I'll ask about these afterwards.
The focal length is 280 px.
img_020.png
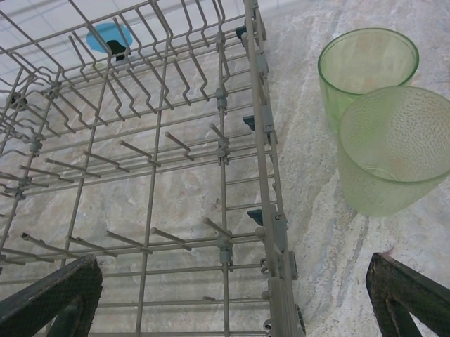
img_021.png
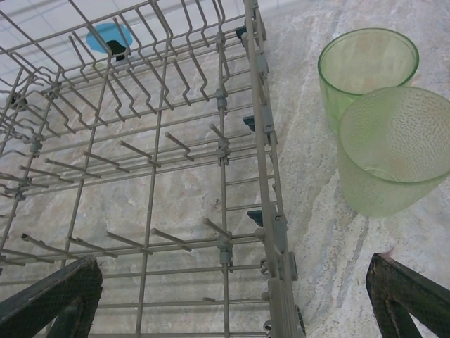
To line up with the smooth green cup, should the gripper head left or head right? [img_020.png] right
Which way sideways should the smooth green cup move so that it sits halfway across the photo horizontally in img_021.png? left
